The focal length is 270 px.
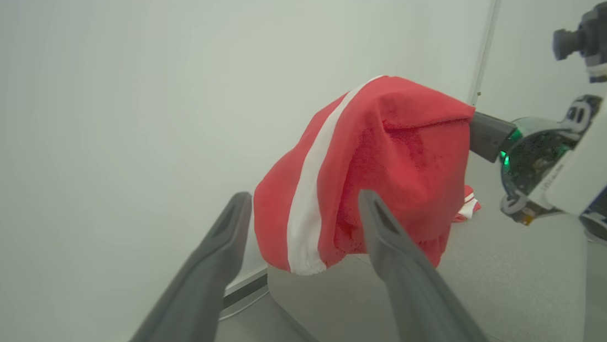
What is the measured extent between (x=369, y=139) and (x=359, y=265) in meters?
0.349

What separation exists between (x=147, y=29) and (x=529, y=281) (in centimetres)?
74.1

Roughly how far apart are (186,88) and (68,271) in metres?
0.393

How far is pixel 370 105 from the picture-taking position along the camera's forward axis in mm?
173

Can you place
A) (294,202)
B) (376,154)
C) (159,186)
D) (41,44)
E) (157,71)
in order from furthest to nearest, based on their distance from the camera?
(159,186)
(157,71)
(41,44)
(294,202)
(376,154)

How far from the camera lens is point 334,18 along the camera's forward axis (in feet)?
2.346

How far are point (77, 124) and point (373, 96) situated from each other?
0.468 m

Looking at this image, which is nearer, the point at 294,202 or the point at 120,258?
the point at 294,202

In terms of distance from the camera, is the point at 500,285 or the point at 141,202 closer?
the point at 500,285

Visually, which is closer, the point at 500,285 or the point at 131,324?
the point at 500,285

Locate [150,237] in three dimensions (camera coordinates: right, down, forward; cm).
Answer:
(-31.5, 13.6, 55.7)

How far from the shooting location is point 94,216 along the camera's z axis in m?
0.475

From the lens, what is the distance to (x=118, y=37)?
423 millimetres

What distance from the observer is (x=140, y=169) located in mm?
506

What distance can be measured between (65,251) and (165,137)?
0.260m

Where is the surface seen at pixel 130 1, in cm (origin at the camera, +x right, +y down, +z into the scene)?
(-26.7, -26.3, 41.9)

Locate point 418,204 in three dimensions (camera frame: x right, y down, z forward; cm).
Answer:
(7.6, 2.2, 17.4)

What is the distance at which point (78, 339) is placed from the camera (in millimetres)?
513

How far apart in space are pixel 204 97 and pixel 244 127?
0.115 m

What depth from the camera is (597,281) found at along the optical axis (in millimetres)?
853

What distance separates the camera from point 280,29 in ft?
2.011

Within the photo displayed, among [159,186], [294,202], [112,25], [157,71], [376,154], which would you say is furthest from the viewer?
[159,186]

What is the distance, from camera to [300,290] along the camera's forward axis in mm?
542
